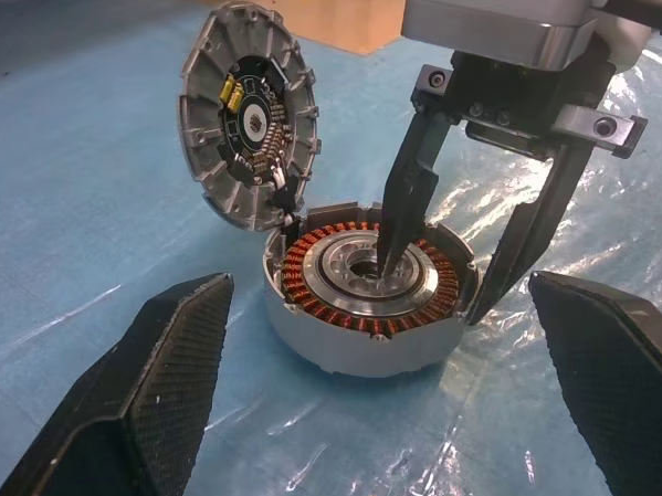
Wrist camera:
which is nearer, pixel <481, 449> or pixel <536, 373> Pixel <481, 449>.
Depth reading at the motor housing at <365, 298>? 17.8 cm.
Which object lies further away from the lens, the lid at <247, 118> or pixel <513, 325>? Pixel <513, 325>.
From the camera, how far is pixel <628, 457>? 6.8 cm.
Which is farther away in this picture, pixel <268, 486> or pixel <95, 344>? Pixel <95, 344>.
